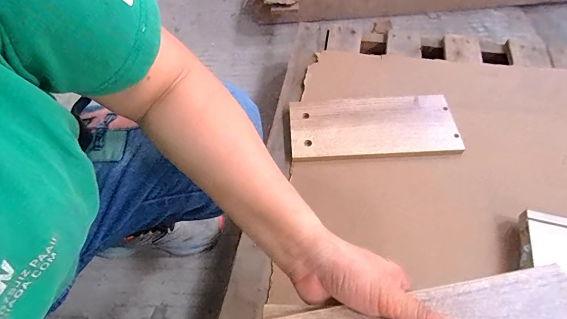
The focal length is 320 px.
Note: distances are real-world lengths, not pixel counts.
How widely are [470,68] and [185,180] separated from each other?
63.2 cm

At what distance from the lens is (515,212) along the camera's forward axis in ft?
1.629

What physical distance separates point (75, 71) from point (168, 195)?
17.7 cm

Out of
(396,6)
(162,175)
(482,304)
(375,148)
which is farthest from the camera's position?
(396,6)

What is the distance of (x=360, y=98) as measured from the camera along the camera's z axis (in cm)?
64.1

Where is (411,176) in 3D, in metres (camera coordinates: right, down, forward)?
(0.220, 0.029, 0.550)

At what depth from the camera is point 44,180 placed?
7.62 inches

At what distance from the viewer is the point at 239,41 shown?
1025 mm

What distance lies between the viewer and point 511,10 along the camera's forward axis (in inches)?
37.32

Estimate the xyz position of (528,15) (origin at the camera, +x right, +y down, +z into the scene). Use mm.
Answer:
(711, -419, 929)

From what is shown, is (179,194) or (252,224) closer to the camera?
(252,224)

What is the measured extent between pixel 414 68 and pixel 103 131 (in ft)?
2.043

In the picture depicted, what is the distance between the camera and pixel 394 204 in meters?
0.554

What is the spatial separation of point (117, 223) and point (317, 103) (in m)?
0.413

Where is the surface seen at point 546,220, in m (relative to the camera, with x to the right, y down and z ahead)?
(0.374, 0.087, 0.454)

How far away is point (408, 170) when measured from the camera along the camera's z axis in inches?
21.71

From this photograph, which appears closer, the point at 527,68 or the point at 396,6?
the point at 527,68

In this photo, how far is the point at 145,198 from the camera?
0.351 metres

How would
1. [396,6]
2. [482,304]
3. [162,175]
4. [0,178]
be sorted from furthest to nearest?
1. [396,6]
2. [162,175]
3. [482,304]
4. [0,178]

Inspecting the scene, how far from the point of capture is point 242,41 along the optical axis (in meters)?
1.018

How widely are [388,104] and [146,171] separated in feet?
1.487

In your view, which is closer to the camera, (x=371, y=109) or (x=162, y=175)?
(x=162, y=175)

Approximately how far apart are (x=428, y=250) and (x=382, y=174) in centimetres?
14.3
